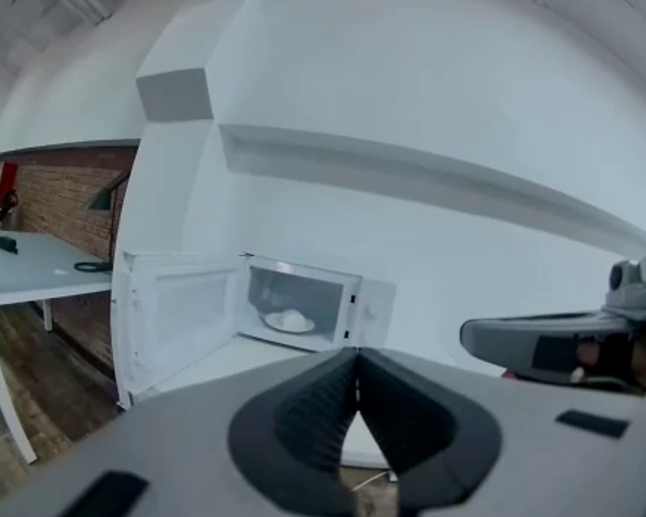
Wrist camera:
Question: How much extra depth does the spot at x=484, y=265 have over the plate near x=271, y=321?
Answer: 5.0 inches.

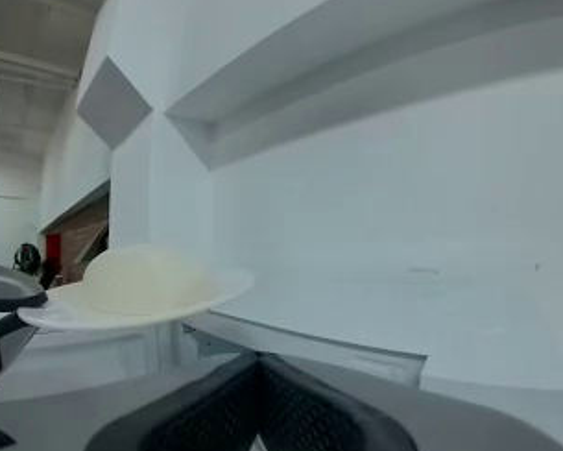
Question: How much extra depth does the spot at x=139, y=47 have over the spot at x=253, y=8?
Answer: 7.1 inches.

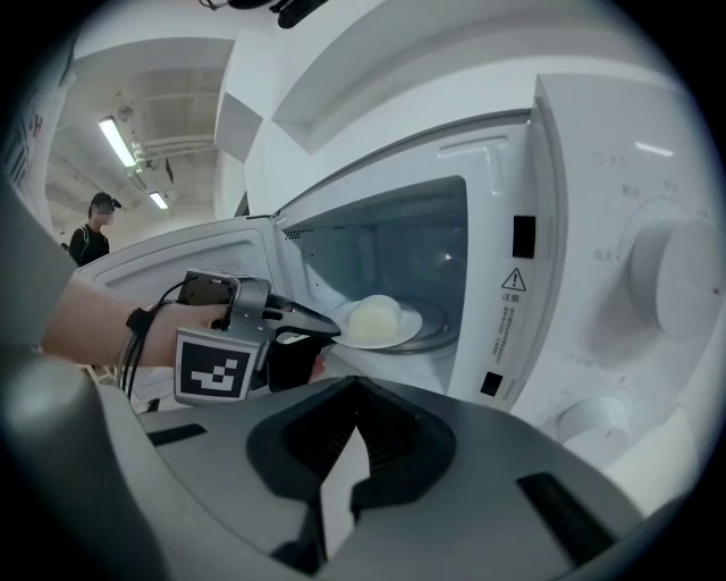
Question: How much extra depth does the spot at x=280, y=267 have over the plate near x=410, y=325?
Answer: 2.1 inches.

